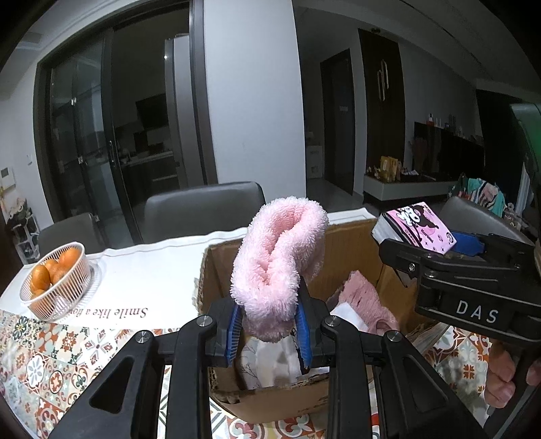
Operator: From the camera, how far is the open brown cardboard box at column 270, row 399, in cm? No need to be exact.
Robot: 9
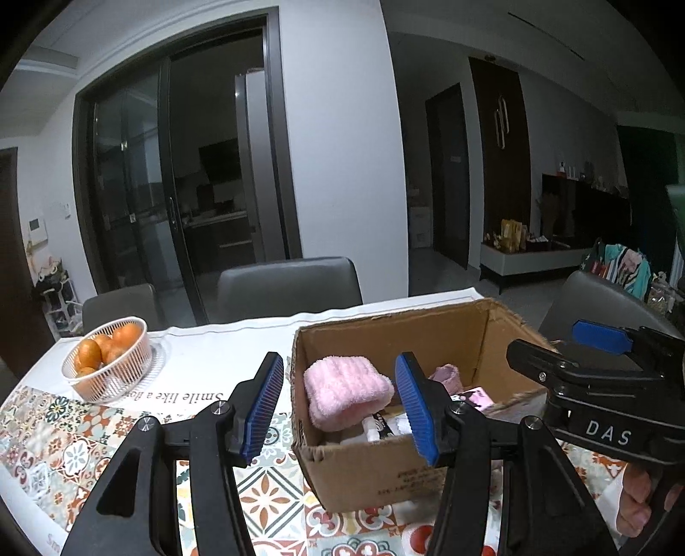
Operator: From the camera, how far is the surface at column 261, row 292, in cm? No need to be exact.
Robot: 63
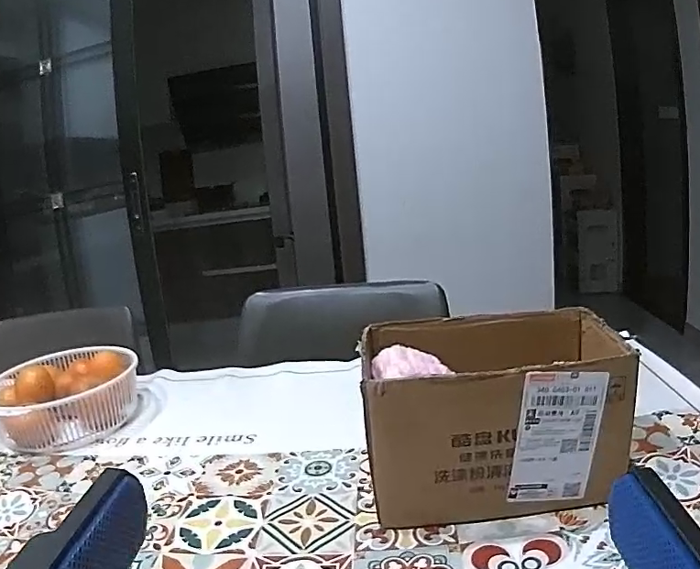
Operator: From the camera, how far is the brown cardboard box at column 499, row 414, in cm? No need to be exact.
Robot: 43
